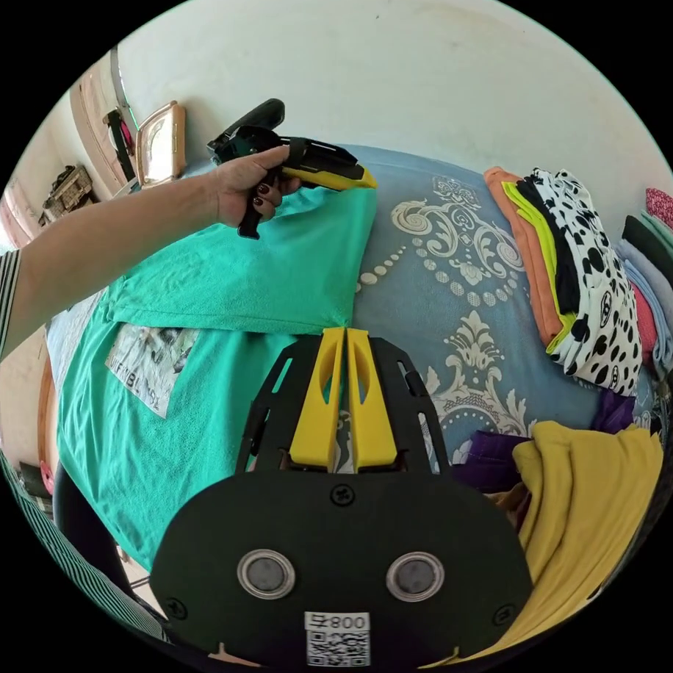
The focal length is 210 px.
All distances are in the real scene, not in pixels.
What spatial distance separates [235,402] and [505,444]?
263mm

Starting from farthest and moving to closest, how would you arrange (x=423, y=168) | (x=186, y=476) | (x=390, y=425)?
(x=423, y=168), (x=186, y=476), (x=390, y=425)

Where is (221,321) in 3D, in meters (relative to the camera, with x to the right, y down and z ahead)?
(-0.132, -0.017, 0.215)

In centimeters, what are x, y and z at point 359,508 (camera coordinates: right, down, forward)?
(0.5, 4.3, 4.1)

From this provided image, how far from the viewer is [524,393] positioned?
16.3cm

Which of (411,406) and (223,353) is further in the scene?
(223,353)

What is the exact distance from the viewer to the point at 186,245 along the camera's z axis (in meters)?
0.291

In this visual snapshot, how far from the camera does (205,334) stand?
0.722 ft

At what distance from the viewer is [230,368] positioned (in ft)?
0.638

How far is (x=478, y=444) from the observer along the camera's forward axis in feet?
0.479

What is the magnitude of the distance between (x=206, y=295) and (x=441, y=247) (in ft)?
1.084

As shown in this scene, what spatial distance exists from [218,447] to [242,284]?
0.186 m

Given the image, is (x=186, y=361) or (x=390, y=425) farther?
(x=186, y=361)

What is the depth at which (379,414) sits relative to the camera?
0.234 ft

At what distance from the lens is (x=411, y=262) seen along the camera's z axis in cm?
24.5

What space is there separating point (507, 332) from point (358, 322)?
18.2 cm

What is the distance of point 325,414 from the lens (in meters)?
0.072

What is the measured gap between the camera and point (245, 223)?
199mm

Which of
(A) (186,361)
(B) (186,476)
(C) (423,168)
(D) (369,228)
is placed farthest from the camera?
(C) (423,168)

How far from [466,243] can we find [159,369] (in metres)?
0.468

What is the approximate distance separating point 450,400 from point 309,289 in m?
0.186

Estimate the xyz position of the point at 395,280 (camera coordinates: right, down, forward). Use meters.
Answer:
(0.071, -0.067, 0.235)

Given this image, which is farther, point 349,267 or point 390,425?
point 349,267
